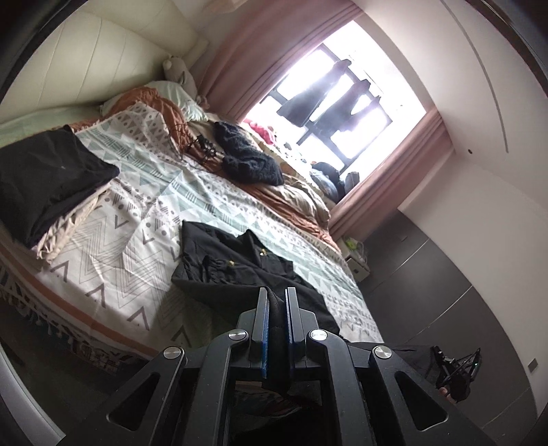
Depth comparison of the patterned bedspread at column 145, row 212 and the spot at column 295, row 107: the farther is the spot at column 295, row 107.
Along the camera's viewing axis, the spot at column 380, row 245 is 2.2 m out.
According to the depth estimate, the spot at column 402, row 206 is 2.2 m from the camera.
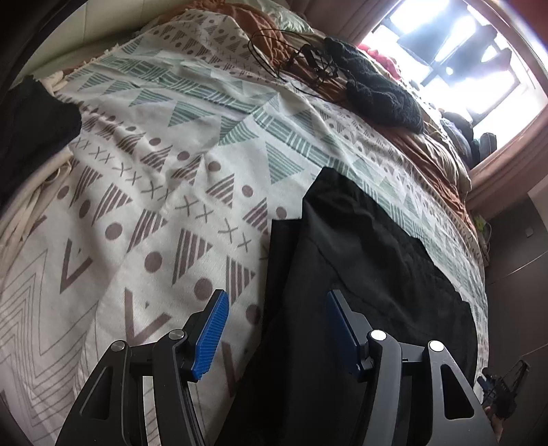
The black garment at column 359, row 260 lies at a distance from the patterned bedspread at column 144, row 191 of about 0.2 m.
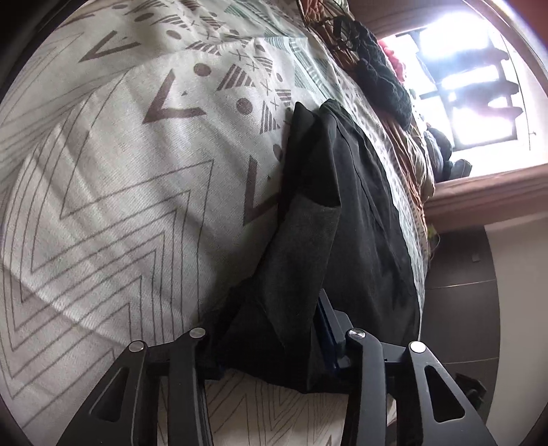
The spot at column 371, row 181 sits 0.3 m from the camera.
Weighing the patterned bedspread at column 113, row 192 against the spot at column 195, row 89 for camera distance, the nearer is the patterned bedspread at column 113, row 192.
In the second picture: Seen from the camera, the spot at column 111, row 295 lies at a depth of 0.1 m.
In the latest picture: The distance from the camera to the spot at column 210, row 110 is 0.1 m.
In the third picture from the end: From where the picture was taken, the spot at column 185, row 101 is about 0.9 m away.
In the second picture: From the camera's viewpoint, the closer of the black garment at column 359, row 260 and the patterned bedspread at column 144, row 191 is the patterned bedspread.
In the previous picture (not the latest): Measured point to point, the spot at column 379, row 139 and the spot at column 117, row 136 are 0.6 m apart.
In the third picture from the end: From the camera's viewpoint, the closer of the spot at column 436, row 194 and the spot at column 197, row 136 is the spot at column 197, row 136.
